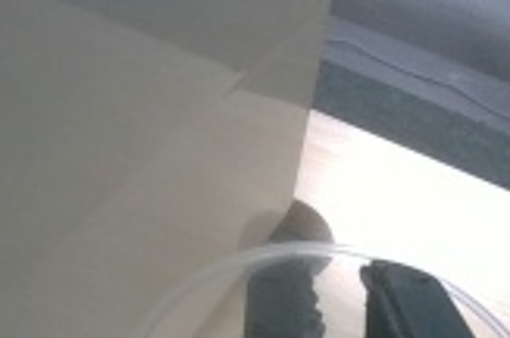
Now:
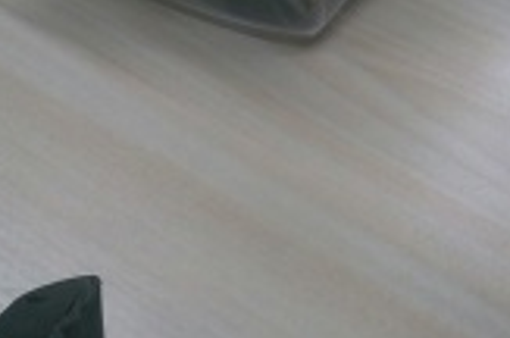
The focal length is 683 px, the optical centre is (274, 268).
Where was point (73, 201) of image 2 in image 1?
out of view
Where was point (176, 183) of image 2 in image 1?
out of view
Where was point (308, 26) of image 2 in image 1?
out of view
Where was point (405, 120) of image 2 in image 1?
out of view
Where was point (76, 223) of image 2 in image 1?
out of view
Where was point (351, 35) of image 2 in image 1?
out of view
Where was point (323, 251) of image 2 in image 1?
out of view
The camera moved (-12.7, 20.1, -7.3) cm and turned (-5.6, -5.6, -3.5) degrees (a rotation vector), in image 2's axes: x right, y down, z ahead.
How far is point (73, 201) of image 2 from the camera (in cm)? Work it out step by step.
Match in image 1: out of view, so can't triangulate
Depth: about 15.6 cm
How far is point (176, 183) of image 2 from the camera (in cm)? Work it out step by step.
Match in image 1: out of view, so can't triangulate
Depth: about 16.1 cm
